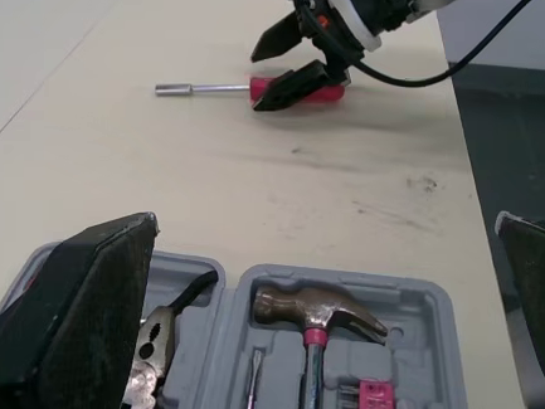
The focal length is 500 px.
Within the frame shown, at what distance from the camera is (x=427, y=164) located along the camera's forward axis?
383 millimetres

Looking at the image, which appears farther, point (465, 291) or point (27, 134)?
point (27, 134)

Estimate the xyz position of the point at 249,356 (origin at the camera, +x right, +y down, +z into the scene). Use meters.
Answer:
(-0.011, 0.079, 0.261)

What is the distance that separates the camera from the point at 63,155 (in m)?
0.404

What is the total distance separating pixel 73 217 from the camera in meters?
0.355

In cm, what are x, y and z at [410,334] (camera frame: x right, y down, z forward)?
(7.6, 7.1, 27.2)

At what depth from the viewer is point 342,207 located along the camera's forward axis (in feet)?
1.159

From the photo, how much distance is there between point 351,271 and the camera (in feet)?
1.029

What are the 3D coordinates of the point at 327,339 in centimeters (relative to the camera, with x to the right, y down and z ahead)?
(3.0, 7.1, 26.5)

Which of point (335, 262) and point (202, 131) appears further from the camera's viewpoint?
point (202, 131)

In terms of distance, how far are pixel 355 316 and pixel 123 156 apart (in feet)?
0.756

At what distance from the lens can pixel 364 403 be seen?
239mm

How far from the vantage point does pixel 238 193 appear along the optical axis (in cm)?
36.4

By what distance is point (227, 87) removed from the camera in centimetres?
45.1

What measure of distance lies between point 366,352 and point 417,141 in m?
0.205

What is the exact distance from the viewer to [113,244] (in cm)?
8.0

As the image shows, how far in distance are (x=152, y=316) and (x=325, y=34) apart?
0.242 m

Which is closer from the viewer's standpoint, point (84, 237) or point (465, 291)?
point (84, 237)

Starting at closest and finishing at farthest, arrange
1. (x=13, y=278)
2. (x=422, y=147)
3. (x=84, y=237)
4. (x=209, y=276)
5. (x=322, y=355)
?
1. (x=84, y=237)
2. (x=322, y=355)
3. (x=209, y=276)
4. (x=13, y=278)
5. (x=422, y=147)

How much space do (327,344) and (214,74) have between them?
30.3cm

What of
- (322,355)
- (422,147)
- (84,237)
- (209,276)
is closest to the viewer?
(84,237)

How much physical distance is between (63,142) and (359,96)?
0.258 m

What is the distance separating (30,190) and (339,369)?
26.6 cm
